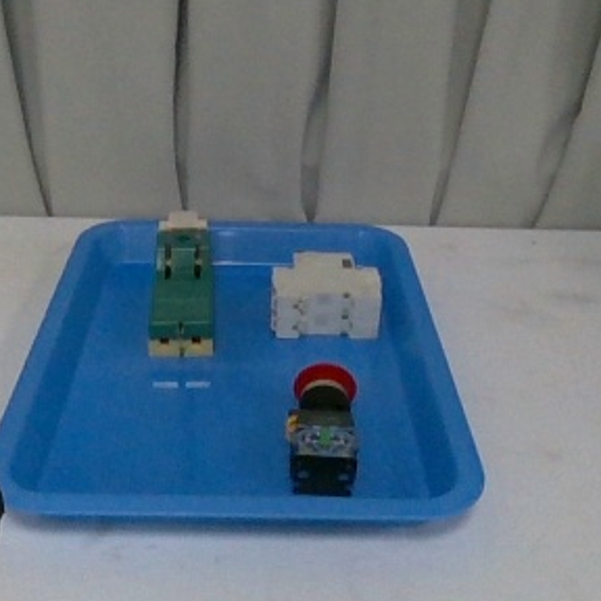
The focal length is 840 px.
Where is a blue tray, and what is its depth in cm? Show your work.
Pixel: (111, 433)
Edge pixels: (23, 368), (448, 375)
Size in the image = √((448 − 23)² + (375 − 368)²) = 425 px
True size ≈ 25.8 cm
Depth = focal length × true size / size in the image = 840 × 25.8 / 425 = 51.0 cm
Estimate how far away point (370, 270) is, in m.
0.599
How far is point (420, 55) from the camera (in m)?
0.662
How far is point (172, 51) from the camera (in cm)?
66.7
